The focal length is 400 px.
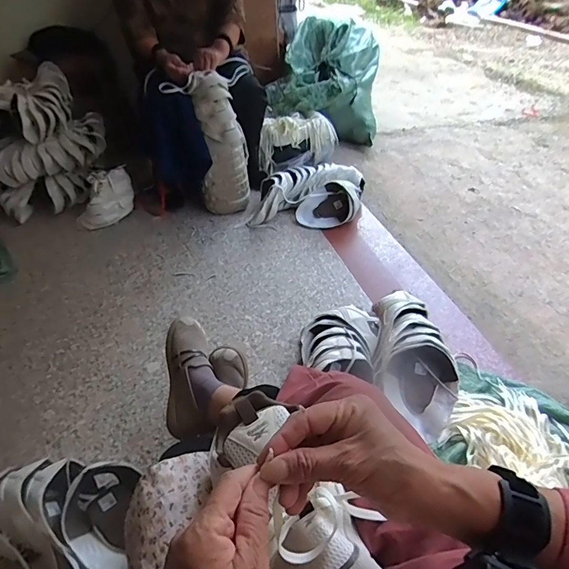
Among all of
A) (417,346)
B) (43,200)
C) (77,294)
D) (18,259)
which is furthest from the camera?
(43,200)

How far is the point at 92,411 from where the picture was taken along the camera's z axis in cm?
96.5

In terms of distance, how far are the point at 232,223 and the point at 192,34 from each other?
74.2cm

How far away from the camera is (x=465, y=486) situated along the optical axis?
282 millimetres

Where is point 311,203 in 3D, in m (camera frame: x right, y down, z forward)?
(0.099, -0.298, 1.482)

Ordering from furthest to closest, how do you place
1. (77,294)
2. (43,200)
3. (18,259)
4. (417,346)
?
(43,200) > (18,259) > (77,294) > (417,346)

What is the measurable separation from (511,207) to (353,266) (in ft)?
2.86

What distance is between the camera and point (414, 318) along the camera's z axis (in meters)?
0.98

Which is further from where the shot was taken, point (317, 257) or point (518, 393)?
point (317, 257)

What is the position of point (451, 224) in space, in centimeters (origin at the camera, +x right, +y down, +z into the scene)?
(65.6, -23.4, 158.5)

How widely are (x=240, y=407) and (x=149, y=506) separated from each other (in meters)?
0.14

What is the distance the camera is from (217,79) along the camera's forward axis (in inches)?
53.44

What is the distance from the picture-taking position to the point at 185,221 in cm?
154.7

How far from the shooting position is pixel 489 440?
2.758ft

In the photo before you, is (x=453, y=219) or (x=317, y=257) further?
(x=453, y=219)

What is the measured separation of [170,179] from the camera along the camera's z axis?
4.944 feet

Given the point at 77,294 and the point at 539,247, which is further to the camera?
the point at 539,247

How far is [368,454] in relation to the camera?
0.935 feet

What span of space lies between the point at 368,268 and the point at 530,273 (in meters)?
0.57

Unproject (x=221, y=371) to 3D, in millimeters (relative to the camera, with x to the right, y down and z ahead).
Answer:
(-131, 179, 835)

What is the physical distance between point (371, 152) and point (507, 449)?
5.091 ft

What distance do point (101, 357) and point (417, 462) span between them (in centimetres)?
98.6

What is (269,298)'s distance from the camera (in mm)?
1217
